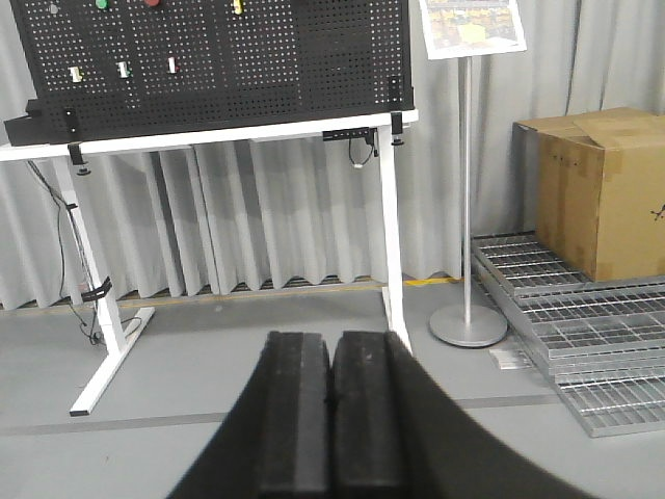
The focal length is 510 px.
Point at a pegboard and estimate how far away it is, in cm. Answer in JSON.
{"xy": [208, 52], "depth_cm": 133.1}
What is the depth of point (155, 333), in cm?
207.4
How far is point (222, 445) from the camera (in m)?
0.08
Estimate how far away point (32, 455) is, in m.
1.47
